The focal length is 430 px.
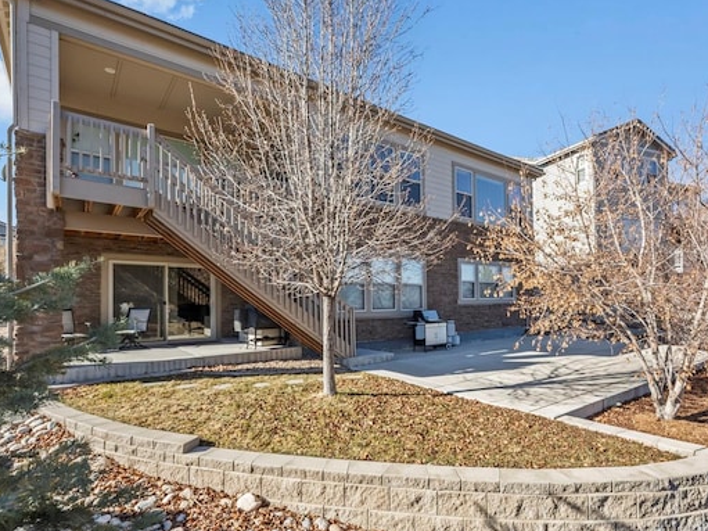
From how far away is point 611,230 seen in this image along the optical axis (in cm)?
560

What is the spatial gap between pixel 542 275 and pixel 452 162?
8.26 m

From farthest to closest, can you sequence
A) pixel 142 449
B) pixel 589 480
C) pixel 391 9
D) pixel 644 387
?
1. pixel 644 387
2. pixel 391 9
3. pixel 142 449
4. pixel 589 480

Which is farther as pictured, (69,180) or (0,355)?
(69,180)

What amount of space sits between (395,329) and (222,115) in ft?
22.7

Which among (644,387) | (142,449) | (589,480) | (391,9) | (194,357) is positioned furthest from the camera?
(194,357)

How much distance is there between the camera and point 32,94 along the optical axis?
7.24m

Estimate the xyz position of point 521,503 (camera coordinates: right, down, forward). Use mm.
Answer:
(1291, 1830, 3225)

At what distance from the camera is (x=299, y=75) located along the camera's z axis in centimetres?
557

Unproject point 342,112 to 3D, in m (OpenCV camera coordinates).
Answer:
(-0.13, -1.98, 5.56)

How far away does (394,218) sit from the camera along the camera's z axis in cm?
599

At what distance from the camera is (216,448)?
4147mm

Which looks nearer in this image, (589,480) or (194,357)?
(589,480)

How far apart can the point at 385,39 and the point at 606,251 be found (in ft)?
13.5

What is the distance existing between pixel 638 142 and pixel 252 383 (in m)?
6.86

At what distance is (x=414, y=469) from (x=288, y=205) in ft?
11.3

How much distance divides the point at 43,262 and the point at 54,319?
965 mm

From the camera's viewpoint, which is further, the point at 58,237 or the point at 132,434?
the point at 58,237

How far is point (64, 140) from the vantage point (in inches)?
324

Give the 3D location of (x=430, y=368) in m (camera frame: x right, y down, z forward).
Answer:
(1.49, 1.99, 8.24)

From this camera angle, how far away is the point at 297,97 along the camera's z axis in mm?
5539

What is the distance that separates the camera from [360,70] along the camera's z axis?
18.1 feet

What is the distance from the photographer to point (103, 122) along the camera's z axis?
24.7ft
